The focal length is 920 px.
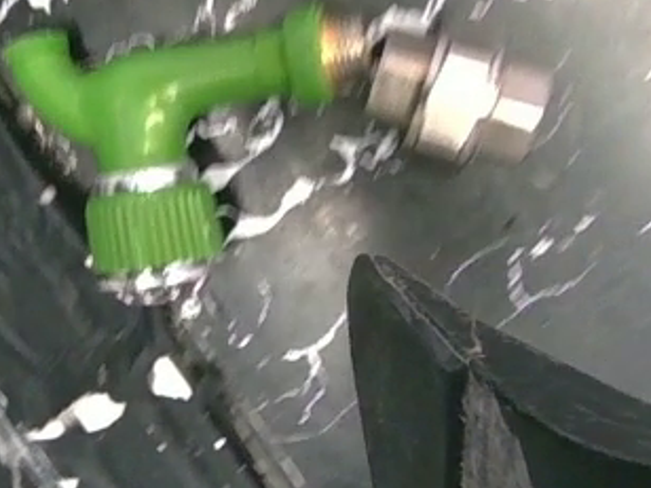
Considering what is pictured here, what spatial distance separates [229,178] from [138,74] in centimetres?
4.6

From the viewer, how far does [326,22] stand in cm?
24.4

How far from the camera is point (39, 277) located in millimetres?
297

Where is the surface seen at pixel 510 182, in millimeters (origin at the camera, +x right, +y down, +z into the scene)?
(51, -18, 269)

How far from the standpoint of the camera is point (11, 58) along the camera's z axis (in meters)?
0.256

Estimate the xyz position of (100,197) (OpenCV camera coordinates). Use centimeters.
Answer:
(-6.3, -1.3, 25.0)

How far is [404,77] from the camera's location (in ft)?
0.759

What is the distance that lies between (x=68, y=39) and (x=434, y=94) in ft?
0.382

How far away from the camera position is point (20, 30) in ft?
0.891

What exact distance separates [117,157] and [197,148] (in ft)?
0.107

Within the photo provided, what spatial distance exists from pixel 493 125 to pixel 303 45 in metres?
0.052

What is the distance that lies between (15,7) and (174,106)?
0.221ft

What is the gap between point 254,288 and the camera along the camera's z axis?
0.287m

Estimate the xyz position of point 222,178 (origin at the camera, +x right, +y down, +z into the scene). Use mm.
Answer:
(-32, -20, 278)

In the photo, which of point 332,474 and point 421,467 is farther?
point 332,474

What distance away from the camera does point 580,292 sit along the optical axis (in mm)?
275

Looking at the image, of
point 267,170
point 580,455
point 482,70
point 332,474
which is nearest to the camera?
point 580,455

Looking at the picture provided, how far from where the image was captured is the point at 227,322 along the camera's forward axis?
0.953 feet

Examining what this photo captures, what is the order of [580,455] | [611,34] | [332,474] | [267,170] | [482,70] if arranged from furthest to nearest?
[332,474], [267,170], [611,34], [482,70], [580,455]

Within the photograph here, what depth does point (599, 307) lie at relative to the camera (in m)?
0.276

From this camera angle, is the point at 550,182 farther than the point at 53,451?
No

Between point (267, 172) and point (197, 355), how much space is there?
0.066 m
